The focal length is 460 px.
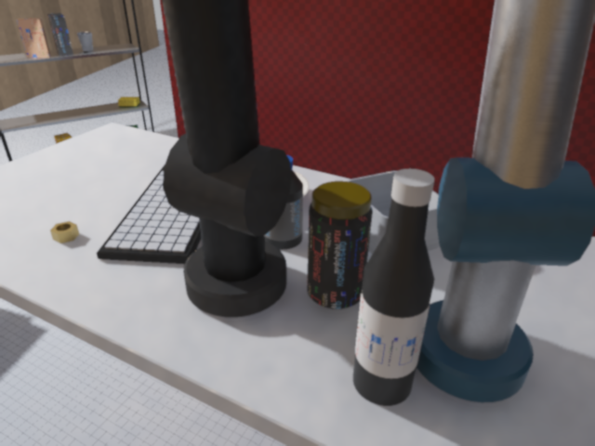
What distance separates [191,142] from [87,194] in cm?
42.5

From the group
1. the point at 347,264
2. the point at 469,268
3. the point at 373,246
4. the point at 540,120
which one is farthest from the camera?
the point at 373,246

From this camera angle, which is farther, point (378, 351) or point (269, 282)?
point (269, 282)

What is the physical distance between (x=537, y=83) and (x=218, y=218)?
0.317 meters

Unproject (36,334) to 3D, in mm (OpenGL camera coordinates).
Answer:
(-829, -356, -1476)

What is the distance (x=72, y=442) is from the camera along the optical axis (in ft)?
3.825

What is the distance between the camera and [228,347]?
20.15 inches

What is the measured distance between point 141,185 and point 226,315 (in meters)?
0.395

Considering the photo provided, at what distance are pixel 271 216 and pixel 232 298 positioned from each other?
104 mm

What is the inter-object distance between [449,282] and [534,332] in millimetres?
164

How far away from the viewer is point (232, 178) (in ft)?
1.529

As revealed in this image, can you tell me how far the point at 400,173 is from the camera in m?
0.359

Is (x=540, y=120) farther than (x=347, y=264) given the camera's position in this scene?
No

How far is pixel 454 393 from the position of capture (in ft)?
1.487

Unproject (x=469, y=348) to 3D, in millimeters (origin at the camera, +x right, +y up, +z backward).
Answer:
(166, -122, -451)

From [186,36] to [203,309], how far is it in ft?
1.002

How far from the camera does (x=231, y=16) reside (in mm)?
397

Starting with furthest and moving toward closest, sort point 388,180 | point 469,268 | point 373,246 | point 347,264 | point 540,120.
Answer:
point 388,180 > point 373,246 > point 347,264 > point 469,268 > point 540,120

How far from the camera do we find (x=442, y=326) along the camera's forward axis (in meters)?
0.470

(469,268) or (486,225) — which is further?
(469,268)

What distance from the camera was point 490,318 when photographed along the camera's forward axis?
0.426 m

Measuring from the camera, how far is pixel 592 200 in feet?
1.179

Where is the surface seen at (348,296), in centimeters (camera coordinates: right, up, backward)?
(6.0, -8.7, -55.0)
